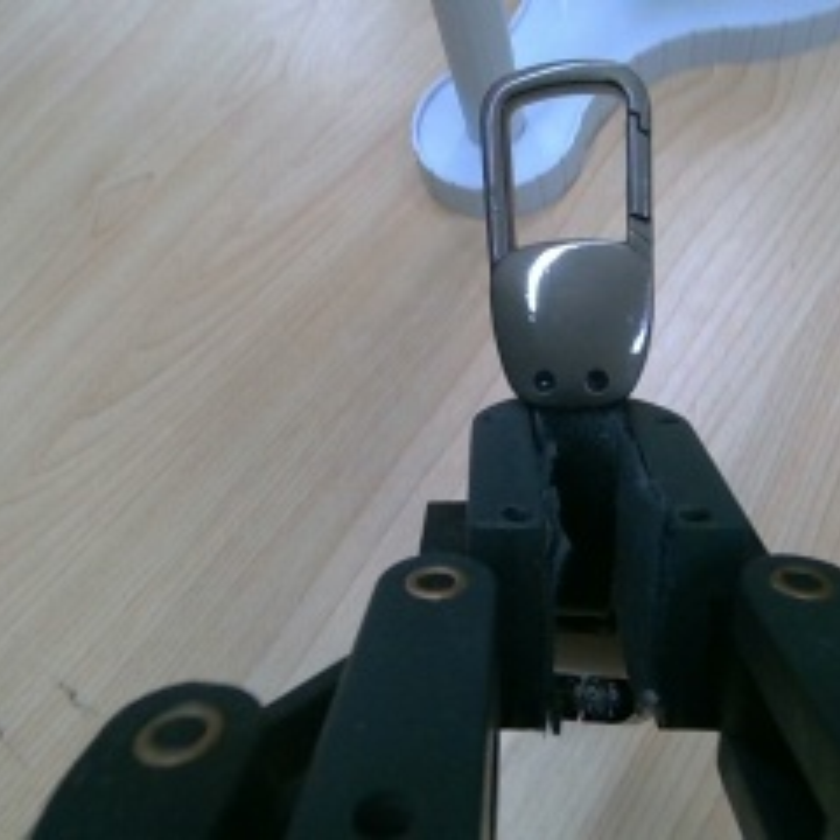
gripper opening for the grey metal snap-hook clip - 0.025 m
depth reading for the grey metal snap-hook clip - 0.108 m
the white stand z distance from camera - 0.258 m
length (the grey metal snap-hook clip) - 0.049 m
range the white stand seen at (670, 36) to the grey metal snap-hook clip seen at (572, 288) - 0.194 m
